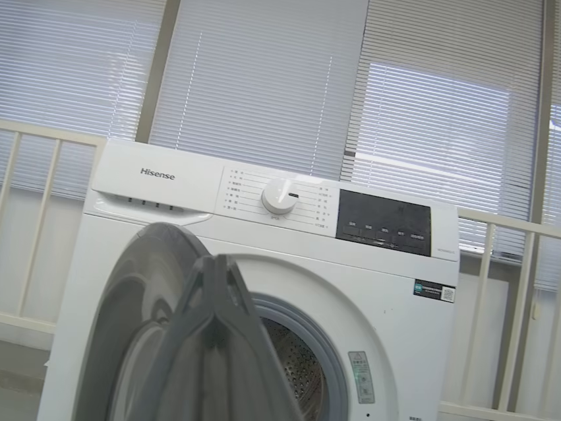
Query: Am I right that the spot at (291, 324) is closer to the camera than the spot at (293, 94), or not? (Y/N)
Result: Y
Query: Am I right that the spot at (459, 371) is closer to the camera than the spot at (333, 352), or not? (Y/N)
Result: N
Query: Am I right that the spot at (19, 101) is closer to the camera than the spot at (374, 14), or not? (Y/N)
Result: Y
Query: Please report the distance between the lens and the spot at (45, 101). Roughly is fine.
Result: 108 centimeters
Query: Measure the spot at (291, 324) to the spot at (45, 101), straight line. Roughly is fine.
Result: 123 centimeters
